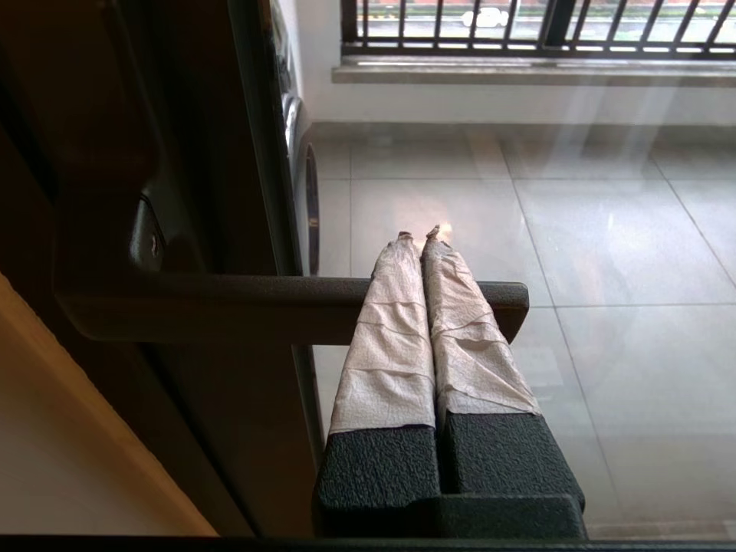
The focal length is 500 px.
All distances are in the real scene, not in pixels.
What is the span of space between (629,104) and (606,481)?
151.5 centimetres

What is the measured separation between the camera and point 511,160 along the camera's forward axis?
1.988 m

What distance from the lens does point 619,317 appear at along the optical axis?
4.864 feet

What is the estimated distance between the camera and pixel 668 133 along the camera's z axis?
2.094 metres

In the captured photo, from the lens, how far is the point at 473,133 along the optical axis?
2077 mm

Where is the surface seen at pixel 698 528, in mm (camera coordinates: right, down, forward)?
(741, 566, 1091)

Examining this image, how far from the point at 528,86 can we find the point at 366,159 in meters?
0.684

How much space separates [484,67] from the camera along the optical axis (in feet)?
6.203

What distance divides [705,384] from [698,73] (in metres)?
1.270

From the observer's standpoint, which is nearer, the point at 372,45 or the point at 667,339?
the point at 667,339

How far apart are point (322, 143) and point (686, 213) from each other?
1.402 meters

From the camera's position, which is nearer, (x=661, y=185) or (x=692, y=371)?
(x=692, y=371)

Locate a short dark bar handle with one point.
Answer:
(281, 307)

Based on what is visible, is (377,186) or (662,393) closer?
(662,393)

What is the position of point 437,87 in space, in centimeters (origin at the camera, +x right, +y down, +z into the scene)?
(26.7, -72.2, 192.5)

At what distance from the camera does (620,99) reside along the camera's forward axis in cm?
197.0

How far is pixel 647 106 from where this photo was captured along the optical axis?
2005 millimetres

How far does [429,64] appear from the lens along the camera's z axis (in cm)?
189.1
